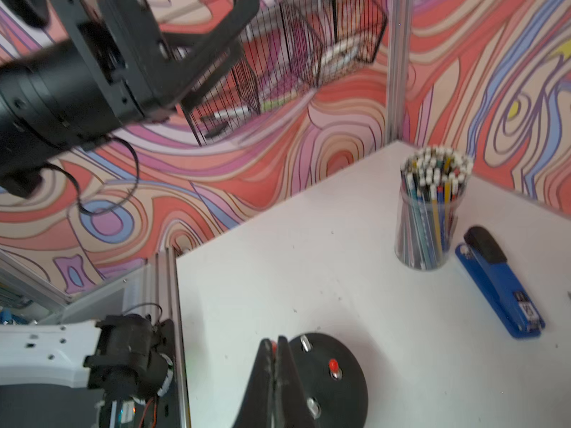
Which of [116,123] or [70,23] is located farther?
[116,123]

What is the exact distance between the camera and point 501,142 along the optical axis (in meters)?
0.529

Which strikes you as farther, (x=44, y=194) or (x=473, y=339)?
(x=44, y=194)

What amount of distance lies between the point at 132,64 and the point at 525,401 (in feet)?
1.654

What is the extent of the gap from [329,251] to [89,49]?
47.0 cm

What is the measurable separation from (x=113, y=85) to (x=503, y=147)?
0.690 m

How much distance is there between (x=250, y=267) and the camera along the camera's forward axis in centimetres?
53.7

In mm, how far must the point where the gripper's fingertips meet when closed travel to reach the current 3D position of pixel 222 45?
157

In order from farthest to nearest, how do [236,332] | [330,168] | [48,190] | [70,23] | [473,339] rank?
[330,168] > [48,190] > [236,332] > [473,339] > [70,23]

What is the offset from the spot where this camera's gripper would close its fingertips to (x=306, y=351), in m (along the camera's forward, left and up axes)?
(0.187, -0.027, -0.100)

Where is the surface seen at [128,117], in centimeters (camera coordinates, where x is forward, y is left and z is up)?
(14.6, 9.8, 5.6)

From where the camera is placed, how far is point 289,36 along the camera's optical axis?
0.494 metres

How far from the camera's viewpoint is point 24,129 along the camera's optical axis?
0.154 metres

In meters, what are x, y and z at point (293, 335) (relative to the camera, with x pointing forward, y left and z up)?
(0.413, -0.012, -0.195)

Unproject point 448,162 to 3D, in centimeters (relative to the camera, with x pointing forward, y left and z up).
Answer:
(33.9, -22.4, 6.7)

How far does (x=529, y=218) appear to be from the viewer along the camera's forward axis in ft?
1.528

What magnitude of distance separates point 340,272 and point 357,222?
0.133m

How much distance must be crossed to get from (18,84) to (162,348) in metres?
0.431

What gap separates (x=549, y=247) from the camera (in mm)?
422

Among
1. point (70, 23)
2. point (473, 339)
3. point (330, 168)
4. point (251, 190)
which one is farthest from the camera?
point (330, 168)

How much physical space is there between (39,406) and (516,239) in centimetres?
91.2

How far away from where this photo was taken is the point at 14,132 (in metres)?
0.153

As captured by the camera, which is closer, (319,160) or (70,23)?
(70,23)

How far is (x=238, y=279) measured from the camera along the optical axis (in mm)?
521

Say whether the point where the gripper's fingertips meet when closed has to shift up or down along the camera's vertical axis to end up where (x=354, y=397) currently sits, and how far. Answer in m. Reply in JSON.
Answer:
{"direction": "down", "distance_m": 0.141}

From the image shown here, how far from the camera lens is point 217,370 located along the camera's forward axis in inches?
15.78

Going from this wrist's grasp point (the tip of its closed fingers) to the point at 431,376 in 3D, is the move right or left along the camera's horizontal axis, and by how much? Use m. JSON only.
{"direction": "right", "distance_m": 0.203}
